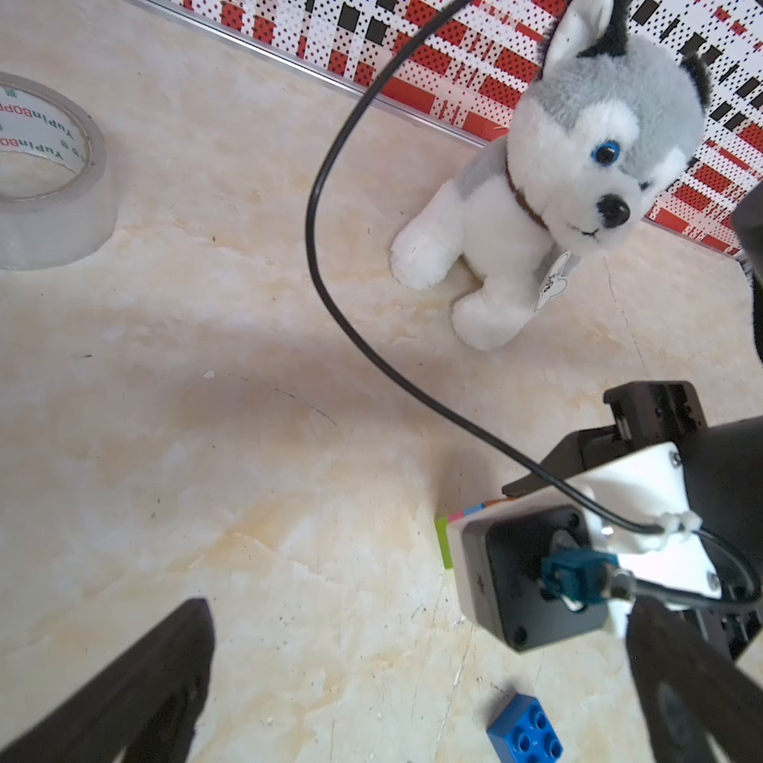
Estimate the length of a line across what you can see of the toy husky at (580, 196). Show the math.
Physical size ≈ 10.1 cm
Edge pixels: (501, 137), (630, 233)
Size in the image = √((630 - 501)² + (233 - 137)²) = 161 px
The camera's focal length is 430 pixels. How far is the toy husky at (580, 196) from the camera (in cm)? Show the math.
Depth = focal length · physical size / size in the image = 430 · 10.1 / 161 = 27.0 cm
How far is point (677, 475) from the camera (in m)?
0.162
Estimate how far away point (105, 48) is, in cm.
33.5
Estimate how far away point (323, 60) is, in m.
0.472
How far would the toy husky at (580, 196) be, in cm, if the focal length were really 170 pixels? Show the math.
Depth = focal length · physical size / size in the image = 170 · 10.1 / 161 = 10.7 cm
